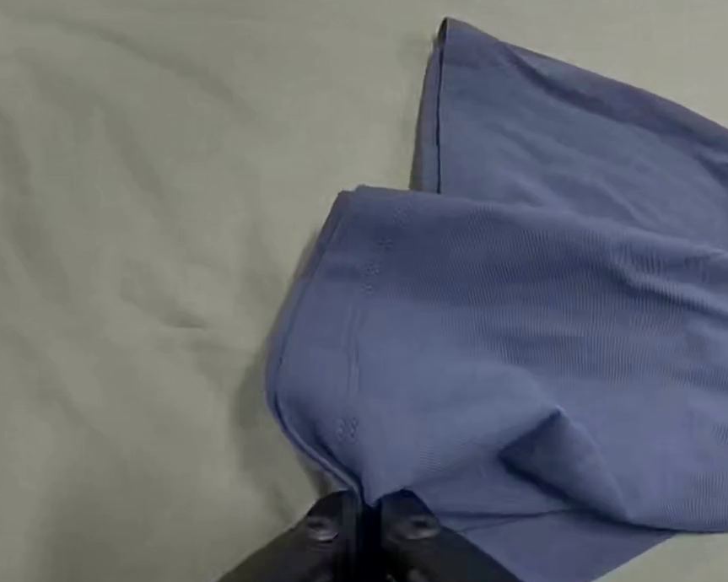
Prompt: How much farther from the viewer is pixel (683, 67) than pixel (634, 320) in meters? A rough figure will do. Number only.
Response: 0.16

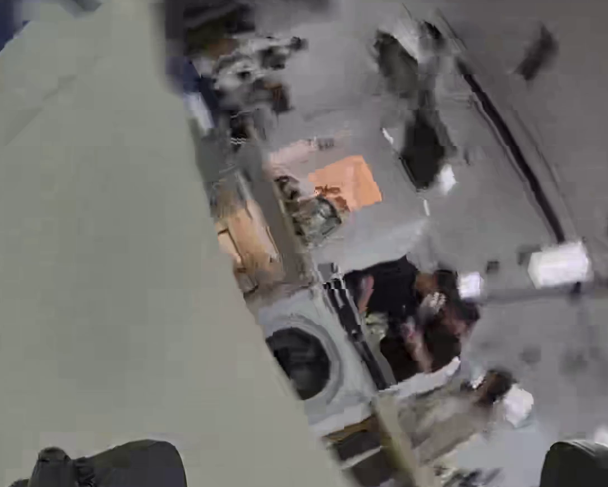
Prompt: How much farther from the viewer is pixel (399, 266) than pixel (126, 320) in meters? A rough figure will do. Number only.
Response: 1.72

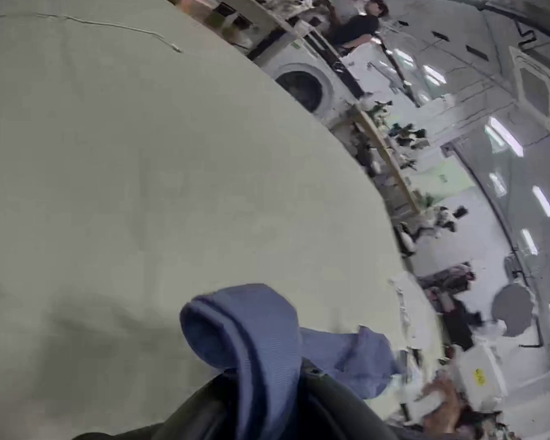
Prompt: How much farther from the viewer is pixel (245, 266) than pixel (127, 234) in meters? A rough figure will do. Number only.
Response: 0.11

